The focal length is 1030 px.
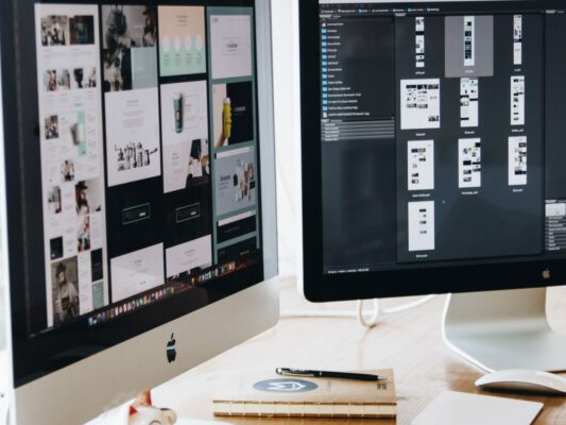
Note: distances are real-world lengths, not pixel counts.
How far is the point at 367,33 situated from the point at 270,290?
1.04ft

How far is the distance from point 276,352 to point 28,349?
600 millimetres

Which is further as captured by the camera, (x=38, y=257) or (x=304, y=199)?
(x=304, y=199)

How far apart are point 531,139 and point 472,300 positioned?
0.25 meters

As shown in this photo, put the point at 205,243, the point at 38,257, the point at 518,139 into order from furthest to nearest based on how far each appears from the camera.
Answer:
1. the point at 518,139
2. the point at 205,243
3. the point at 38,257

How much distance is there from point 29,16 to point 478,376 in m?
0.73

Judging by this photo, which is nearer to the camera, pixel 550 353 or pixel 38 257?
pixel 38 257

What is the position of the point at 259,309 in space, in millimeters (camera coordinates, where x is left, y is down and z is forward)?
(27, 112, 1185)

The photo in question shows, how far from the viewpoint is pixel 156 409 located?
0.97m

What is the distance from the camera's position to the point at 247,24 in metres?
1.12

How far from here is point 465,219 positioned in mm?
1239

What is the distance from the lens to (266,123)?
3.83 ft

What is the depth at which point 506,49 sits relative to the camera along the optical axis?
1231 mm

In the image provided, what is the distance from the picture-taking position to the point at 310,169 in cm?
118

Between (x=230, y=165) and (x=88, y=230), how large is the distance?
0.87 ft

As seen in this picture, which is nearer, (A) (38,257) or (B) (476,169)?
(A) (38,257)

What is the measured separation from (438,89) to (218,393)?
434 millimetres

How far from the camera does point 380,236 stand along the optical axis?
3.99ft

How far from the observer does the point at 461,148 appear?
123cm

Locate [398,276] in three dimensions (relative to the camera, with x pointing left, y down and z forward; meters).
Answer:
(-0.14, 0.08, 1.22)

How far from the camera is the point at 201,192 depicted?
1.04 meters

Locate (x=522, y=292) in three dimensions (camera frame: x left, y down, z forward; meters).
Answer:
(-0.32, 0.11, 1.39)

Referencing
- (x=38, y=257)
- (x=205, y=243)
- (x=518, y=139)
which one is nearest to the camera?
(x=38, y=257)
